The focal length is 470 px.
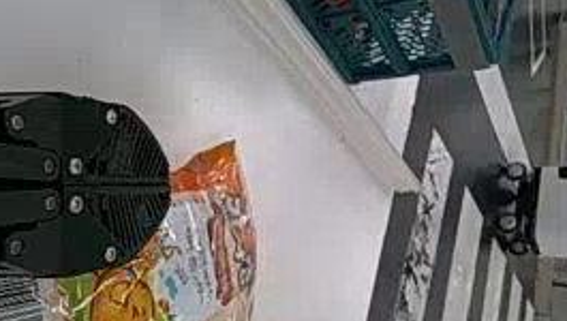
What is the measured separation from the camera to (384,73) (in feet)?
1.565

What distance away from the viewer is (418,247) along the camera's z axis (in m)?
2.580

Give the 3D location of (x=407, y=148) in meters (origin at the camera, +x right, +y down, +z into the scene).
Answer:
(0.668, -0.062, 2.466)

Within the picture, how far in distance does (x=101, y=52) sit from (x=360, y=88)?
1.104 ft

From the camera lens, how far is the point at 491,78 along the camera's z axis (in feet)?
12.652

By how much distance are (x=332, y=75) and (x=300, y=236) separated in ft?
0.501

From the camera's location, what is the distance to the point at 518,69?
15.624 feet

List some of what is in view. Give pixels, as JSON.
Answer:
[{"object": "bag", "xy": [206, 249]}]

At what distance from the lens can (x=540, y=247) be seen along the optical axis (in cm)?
391.6

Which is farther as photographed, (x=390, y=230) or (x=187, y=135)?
(x=390, y=230)

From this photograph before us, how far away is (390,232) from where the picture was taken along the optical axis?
229.6 centimetres

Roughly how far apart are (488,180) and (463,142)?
0.785 metres

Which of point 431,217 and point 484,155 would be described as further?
point 484,155

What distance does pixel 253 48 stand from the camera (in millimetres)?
395

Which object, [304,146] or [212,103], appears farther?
[304,146]

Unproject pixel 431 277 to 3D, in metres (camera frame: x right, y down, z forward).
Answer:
(0.897, 0.709, 2.740)

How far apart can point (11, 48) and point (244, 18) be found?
178mm

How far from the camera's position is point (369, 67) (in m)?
0.484
